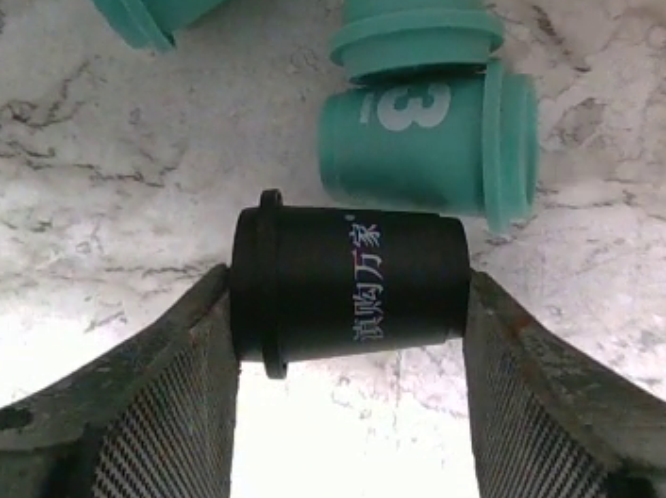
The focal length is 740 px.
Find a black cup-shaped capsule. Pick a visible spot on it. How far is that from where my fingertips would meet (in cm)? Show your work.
Where the fingertips would meet: pixel (334, 286), depth ≈ 15.0 cm
Black cup-shaped capsule: pixel (331, 283), depth ≈ 13.2 cm
Forward = object depth - fingertip depth = 13.2 - 15.0 = -1.8 cm
Right of the fingertips ≈ 0.0 cm
Down from the fingertips ≈ -0.2 cm
Total distance = √(forward² + right² + down²) = √((-1.8)² + 0.0² + (-0.2)²) = 1.8 cm
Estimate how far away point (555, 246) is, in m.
0.175
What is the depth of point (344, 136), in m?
0.151
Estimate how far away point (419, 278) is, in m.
0.135
